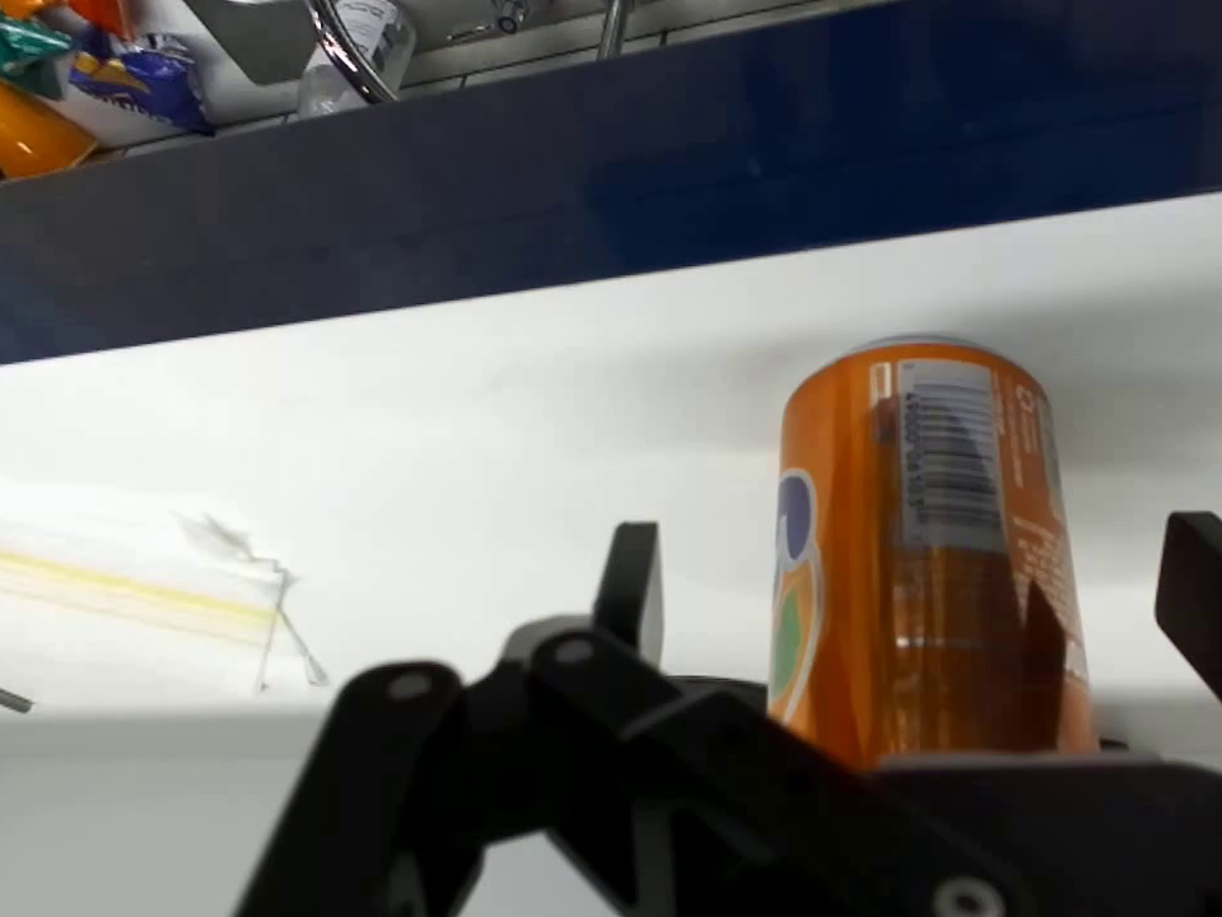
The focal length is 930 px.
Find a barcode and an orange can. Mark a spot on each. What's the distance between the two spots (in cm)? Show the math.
Barcode: pixel (945, 405), depth ≈ 17.3 cm
Orange can: pixel (871, 543), depth ≈ 16.2 cm
Gap in the image plane ≈ 2.9 cm
Depth gap = 17.3 - 16.2 = 1.1 cm
Total distance = √(gap in the image plane² + depth gap²) = √(2.9² + 1.1²) = 3.1 cm
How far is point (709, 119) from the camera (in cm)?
19.7
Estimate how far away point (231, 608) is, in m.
0.326
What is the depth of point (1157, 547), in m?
0.251
